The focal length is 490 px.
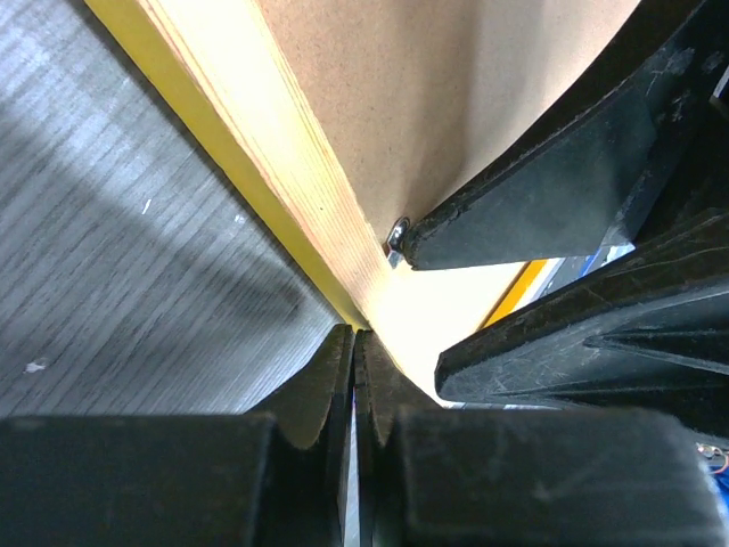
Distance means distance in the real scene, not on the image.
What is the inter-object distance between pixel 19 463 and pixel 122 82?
0.220 ft

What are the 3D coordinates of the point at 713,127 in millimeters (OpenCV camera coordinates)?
(91, -38, 128)

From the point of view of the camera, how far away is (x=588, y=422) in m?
0.033

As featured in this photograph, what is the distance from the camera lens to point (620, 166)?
13.5cm

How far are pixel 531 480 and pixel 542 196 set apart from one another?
120 mm

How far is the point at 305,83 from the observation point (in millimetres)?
97

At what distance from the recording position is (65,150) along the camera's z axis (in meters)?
0.077

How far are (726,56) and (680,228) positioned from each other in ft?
0.176

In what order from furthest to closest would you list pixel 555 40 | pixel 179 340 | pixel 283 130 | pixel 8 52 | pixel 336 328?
pixel 555 40
pixel 336 328
pixel 179 340
pixel 283 130
pixel 8 52

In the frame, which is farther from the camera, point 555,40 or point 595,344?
point 555,40

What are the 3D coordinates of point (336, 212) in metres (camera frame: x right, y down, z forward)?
(-0.006, -0.014, 0.112)

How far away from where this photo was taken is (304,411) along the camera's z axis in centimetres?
8.1

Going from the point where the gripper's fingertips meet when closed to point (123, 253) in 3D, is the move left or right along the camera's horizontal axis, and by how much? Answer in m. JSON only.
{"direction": "left", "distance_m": 0.042}

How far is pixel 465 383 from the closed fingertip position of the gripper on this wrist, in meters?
0.045

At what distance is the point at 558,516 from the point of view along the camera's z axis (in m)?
0.029

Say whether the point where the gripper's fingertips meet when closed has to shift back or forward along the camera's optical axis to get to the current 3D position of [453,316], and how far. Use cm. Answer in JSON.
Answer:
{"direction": "forward", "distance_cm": 6.6}

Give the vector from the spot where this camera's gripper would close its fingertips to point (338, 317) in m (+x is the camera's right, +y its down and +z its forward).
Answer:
(-0.005, -0.004, 0.015)

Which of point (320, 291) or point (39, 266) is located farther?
point (320, 291)

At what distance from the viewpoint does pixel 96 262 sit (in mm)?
90

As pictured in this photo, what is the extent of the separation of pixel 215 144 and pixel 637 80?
0.323ft

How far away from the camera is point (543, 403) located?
0.398 feet

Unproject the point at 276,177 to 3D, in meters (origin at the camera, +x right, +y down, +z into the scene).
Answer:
(-0.017, -0.018, 0.093)

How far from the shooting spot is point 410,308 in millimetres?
171

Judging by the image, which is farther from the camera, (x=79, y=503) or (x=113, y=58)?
(x=113, y=58)

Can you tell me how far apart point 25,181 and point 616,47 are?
13.3 centimetres

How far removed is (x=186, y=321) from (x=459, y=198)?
8.0cm

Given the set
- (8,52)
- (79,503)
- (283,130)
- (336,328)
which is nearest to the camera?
(79,503)
